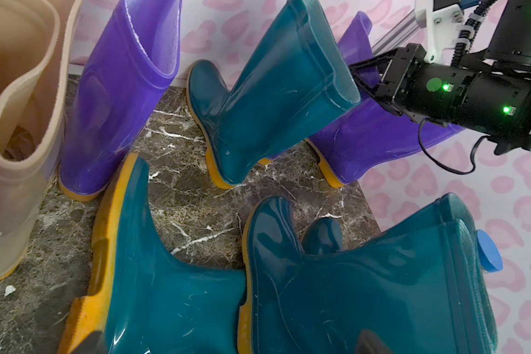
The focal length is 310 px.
**Look at the dark teal boot seen at x=161, y=305. Is the purple rain boot seen at x=130, y=69 farther from the camera than that, or closer?**
Closer.

**Seen in this image, does the purple rain boot seen at x=130, y=69 lie right or left of the gripper?**
Left.

**Up or down: where is the dark teal boot seen at x=161, y=305 in the image relative to the purple rain boot seen at x=130, y=69?**
Down.

**Tell me: which way should the gripper move sideways to line up with the dark teal boot seen at x=161, y=305, left or right?**
Left.

